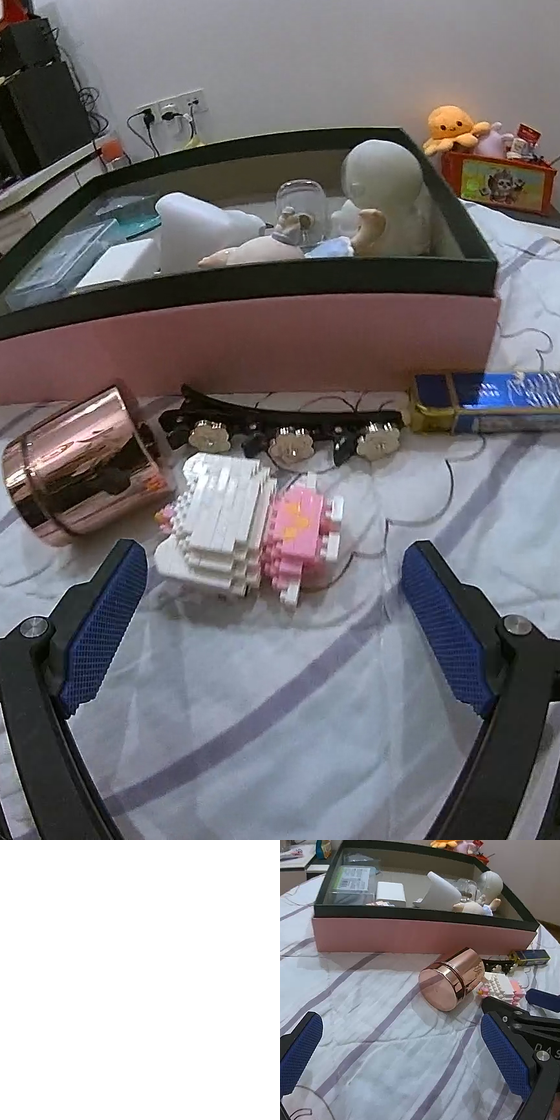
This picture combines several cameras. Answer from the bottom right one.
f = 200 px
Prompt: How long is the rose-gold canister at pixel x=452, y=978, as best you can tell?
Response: Maybe 2.6 in.

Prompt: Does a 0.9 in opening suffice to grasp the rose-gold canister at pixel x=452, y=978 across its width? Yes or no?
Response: no

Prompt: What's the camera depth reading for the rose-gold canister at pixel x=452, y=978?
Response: I'd say 6.5 in.

